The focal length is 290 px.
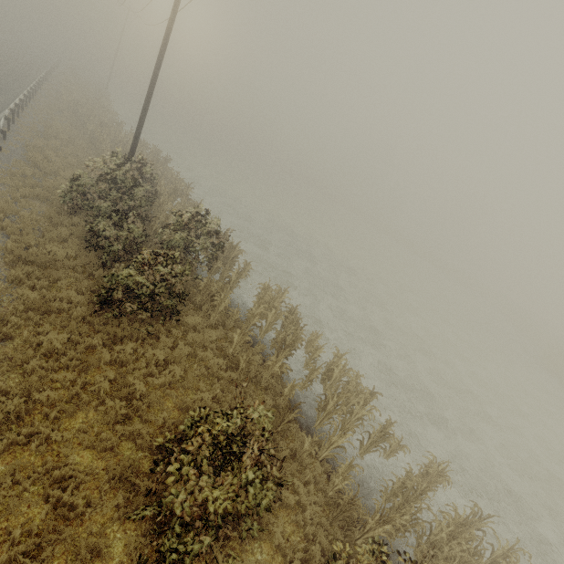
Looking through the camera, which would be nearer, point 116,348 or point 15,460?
point 15,460

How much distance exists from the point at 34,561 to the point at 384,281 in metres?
32.1

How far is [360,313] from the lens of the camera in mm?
21513

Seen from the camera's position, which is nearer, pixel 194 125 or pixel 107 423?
pixel 107 423

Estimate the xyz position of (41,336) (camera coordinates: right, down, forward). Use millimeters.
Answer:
(-6333, 1431, 7656)

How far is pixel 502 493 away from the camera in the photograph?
12414 millimetres

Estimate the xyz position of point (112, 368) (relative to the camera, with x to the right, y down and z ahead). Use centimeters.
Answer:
(-496, 253, 854)

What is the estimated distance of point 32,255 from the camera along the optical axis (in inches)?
394

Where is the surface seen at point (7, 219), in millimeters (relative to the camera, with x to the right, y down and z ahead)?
(-10220, -2328, 10812)

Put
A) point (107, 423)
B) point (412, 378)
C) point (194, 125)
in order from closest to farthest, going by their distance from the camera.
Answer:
point (107, 423) → point (412, 378) → point (194, 125)

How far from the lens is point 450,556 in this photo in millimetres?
7596

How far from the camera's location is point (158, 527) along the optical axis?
606 centimetres

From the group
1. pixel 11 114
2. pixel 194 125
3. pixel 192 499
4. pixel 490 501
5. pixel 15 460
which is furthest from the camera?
pixel 194 125

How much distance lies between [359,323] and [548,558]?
12.5 meters

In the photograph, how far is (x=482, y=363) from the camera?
25.1m

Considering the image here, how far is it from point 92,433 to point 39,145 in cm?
1886

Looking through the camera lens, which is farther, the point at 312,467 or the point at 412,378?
the point at 412,378

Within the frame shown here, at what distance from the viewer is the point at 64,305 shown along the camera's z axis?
30.1 ft

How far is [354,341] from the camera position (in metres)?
17.4

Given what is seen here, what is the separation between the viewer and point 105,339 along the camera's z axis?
9.00 meters
